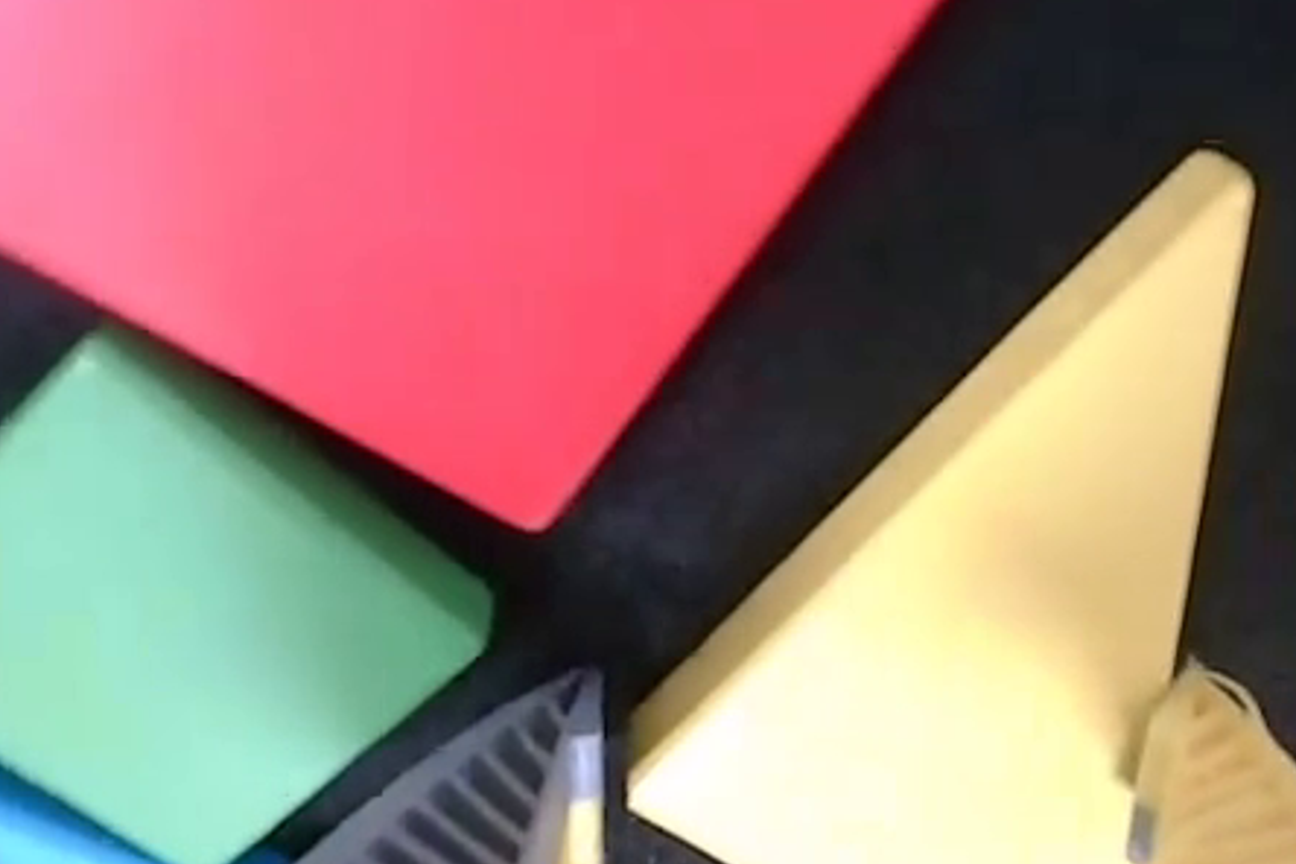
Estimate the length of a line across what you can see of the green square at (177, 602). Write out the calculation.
Real size ~ 3.6 cm
Edge pixels: (35, 783), (303, 445)
Apparent size = sqrt((303 - 35)**2 + (783 - 445)**2) = 431 px
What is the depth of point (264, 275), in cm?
9.2
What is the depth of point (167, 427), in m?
0.093
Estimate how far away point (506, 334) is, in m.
0.097
